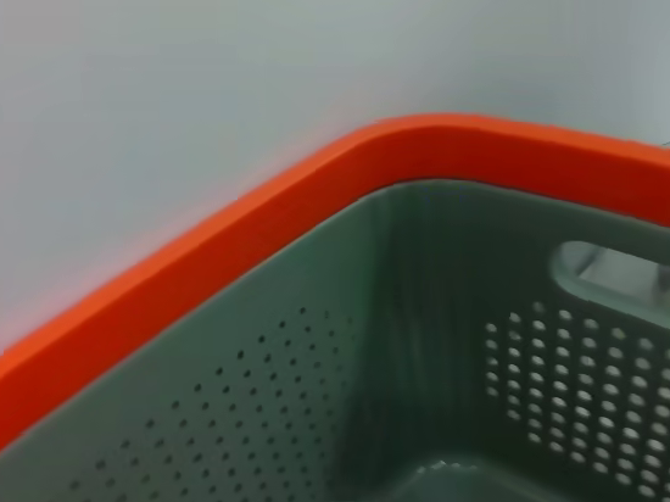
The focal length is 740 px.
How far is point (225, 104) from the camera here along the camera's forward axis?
9.39 inches

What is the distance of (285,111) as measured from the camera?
257mm

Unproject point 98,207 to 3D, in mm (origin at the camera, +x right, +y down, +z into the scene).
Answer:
(-71, -13, 220)

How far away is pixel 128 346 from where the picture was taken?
0.768ft

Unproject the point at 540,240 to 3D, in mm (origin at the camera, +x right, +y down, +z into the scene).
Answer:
(76, -4, 279)

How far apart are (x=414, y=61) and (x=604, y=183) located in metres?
0.09

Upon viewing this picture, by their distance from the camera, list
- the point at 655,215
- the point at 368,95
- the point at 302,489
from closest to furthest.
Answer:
the point at 655,215 < the point at 368,95 < the point at 302,489

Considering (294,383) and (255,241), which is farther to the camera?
(294,383)

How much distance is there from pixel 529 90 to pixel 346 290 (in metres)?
0.14

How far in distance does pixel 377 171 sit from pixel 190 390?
0.350 feet

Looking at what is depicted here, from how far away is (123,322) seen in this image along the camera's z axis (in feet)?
0.75

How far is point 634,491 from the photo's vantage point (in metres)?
0.32

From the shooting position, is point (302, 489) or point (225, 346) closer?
point (225, 346)

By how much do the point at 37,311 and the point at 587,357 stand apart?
20.4cm

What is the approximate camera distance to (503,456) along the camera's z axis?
0.37 meters

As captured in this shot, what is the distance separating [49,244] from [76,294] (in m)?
0.02

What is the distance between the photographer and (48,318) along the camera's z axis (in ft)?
0.72

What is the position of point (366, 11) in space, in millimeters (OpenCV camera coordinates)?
(11, -85, 265)

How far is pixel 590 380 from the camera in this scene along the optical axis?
0.30 m

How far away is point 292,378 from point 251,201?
8.2 centimetres

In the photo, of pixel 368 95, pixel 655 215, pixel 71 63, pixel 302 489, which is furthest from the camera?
pixel 302 489

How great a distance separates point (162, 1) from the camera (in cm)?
20.9

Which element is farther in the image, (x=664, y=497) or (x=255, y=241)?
(x=664, y=497)
